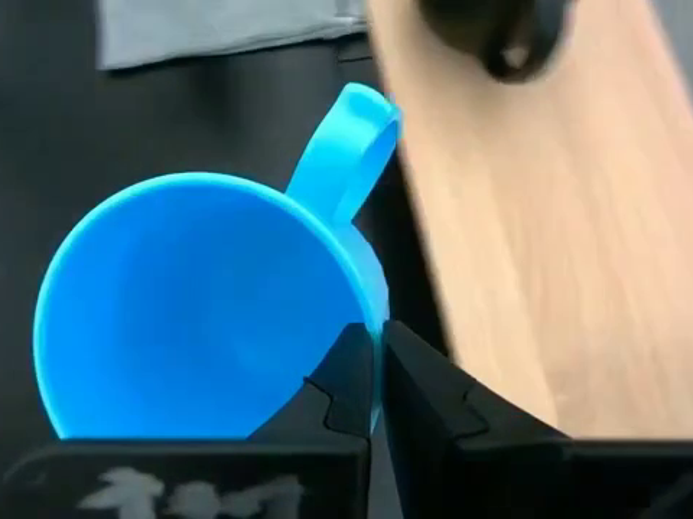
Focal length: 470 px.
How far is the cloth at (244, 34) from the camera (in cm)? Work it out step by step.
Real span ≈ 25.5 cm
Edge pixels: (100, 34), (344, 34)
Span in the image = 344 - 100 = 244 px
Distance = focal length × real span / span in the image = 470 × 25.5 / 244 = 49.1 cm
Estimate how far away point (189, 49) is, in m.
0.481
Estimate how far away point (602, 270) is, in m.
0.287
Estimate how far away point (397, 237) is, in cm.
44.3
